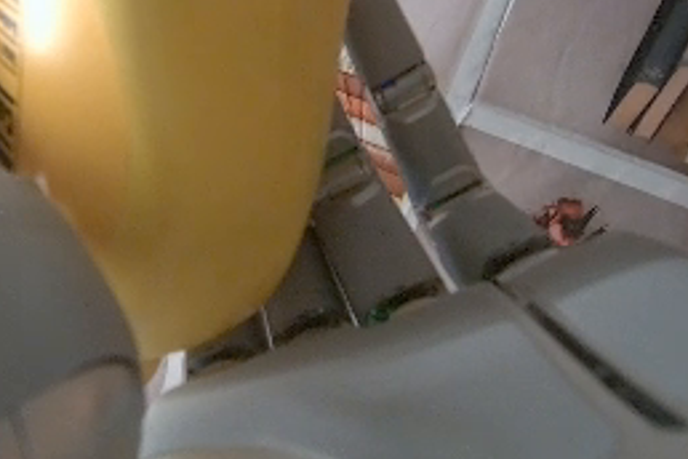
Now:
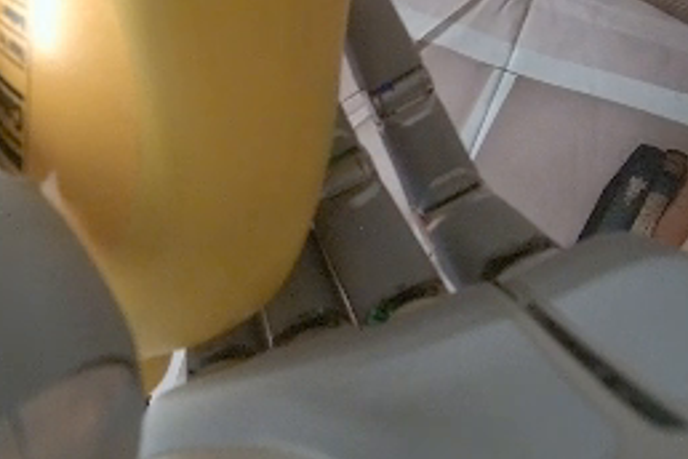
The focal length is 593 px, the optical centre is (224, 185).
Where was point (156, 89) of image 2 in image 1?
moved
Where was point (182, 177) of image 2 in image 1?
moved
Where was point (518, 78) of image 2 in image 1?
out of view
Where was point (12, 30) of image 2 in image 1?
moved
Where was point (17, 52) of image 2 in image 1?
moved
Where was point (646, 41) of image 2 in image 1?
out of view
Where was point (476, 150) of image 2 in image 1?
out of view
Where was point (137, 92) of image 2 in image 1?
moved
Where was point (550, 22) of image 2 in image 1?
out of view
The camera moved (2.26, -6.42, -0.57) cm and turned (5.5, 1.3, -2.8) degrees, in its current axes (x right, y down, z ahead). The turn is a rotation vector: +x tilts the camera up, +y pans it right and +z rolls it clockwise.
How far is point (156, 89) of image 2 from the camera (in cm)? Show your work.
In image 1: it moved, so can't triangulate
Depth by eye ≈ 7.6 cm
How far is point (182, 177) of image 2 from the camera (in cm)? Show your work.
In image 1: it moved, so can't triangulate
Depth by eye ≈ 8.2 cm
